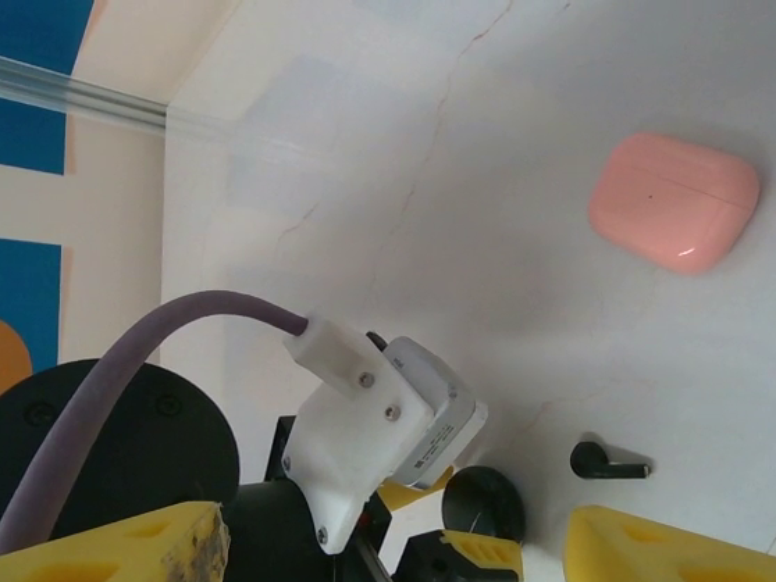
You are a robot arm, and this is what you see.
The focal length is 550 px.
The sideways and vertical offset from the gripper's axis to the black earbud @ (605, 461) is 92 millimetres right and 82 millimetres down.
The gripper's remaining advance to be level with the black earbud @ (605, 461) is 116 millimetres.
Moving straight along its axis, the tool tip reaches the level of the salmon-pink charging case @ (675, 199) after 131 millimetres.
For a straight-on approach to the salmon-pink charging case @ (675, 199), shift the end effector 103 millimetres right and 27 millimetres up.
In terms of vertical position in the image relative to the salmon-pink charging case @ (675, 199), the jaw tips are further down.
